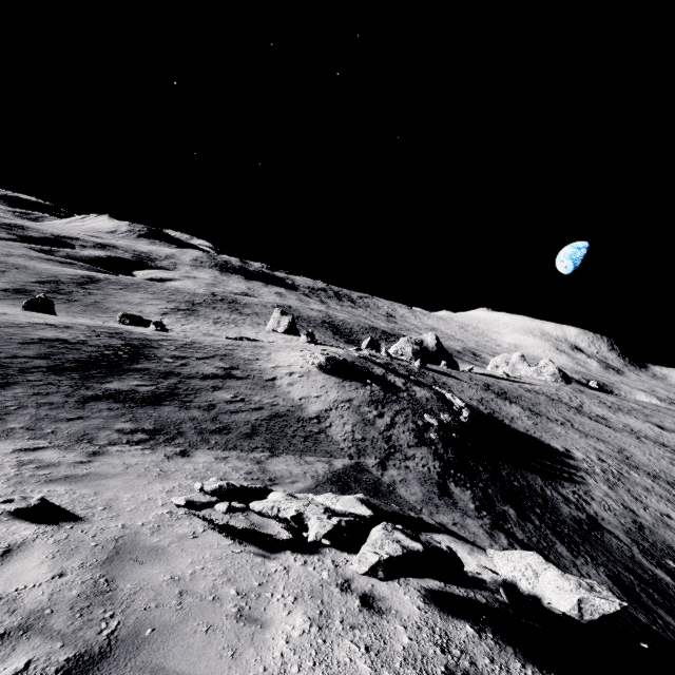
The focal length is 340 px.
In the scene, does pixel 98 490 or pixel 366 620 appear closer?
pixel 366 620

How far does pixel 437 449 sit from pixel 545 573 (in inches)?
601

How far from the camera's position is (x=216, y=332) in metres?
47.5

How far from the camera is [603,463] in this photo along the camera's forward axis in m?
28.4

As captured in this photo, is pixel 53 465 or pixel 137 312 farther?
pixel 137 312

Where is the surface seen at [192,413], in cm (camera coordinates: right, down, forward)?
(-537, 283, 1250)

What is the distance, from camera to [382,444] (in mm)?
16906

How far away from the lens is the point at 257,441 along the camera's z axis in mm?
12148

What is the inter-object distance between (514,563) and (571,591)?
2.63 feet

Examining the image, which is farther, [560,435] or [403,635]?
[560,435]

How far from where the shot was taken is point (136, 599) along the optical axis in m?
3.47

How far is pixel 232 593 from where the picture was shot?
3959 mm

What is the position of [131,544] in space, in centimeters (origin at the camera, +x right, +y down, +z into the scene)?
(-265, 267, 434)

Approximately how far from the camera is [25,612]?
9.84 ft

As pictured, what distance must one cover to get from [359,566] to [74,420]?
31.2ft

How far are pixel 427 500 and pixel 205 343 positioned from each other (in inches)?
772

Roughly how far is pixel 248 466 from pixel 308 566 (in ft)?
16.7

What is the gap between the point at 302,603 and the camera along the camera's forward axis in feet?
13.0

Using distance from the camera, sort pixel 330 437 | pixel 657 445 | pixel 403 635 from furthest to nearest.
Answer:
pixel 657 445
pixel 330 437
pixel 403 635

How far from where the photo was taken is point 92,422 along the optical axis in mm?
9297

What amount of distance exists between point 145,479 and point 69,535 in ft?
7.94

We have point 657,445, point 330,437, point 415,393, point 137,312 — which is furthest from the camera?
point 137,312

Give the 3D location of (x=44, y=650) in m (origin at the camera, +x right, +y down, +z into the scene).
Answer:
(-2.34, 2.50, 2.70)
